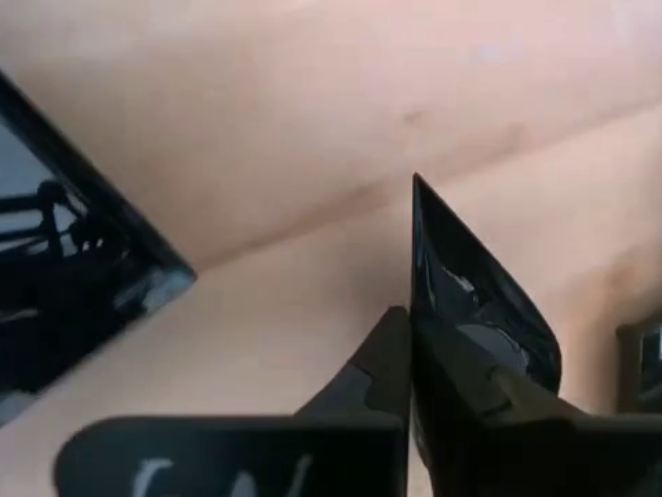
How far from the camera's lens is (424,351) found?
0.083m

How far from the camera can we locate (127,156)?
9.2 cm

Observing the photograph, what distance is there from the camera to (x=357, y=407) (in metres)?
0.060

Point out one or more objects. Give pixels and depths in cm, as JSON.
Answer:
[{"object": "teardrop plate", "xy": [470, 298], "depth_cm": 10.3}]

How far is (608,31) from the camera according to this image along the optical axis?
0.376ft

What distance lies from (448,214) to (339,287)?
3.4 centimetres

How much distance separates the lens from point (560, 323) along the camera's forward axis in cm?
14.3

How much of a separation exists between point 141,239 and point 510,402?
69mm

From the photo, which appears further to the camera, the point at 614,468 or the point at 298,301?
the point at 298,301

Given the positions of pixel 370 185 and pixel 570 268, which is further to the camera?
pixel 570 268

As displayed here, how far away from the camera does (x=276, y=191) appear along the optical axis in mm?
103

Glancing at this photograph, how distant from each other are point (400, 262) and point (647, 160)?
89 mm

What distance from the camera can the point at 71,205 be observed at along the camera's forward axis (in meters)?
0.082

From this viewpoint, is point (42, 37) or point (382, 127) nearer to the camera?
point (42, 37)

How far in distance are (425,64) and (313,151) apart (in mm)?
34

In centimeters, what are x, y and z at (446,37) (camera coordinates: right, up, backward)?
(2.7, 4.9, -10.3)

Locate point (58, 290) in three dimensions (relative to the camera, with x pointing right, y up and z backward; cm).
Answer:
(-4.9, -0.8, -8.4)

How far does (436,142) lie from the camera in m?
0.110
